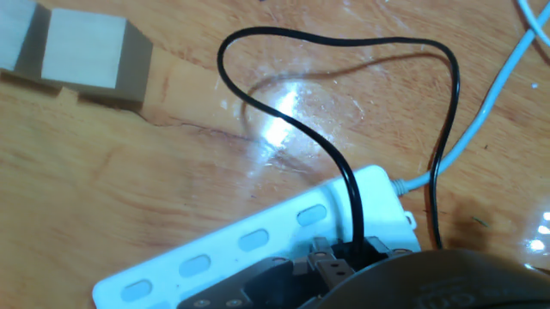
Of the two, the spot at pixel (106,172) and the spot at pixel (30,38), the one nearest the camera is the spot at pixel (30,38).
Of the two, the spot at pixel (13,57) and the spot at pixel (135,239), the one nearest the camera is the spot at pixel (13,57).
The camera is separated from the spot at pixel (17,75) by 0.280 m.
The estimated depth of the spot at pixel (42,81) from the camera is 0.291 m.
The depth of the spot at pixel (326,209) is 0.258 m.
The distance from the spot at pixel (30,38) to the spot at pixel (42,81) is 0.041 m.
